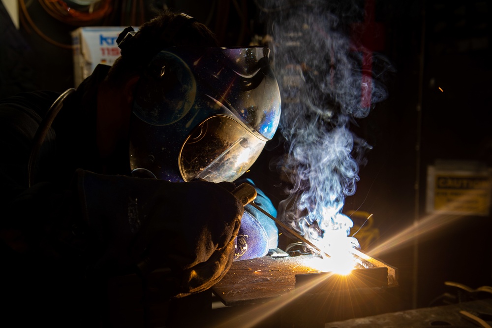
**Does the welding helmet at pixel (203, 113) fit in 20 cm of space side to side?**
no

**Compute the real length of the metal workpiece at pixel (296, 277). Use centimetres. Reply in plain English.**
In real life, the metal workpiece at pixel (296, 277) is about 30.1 cm long.

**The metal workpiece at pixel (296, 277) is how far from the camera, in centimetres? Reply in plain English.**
The metal workpiece at pixel (296, 277) appears at a camera distance of 81.3 cm.

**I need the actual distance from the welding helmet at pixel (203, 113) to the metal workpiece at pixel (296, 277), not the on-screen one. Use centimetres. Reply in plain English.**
The straight-line distance between the welding helmet at pixel (203, 113) and the metal workpiece at pixel (296, 277) is 32.4 cm.

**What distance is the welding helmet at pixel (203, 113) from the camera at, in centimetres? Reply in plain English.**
The welding helmet at pixel (203, 113) appears at a camera distance of 92.1 cm.

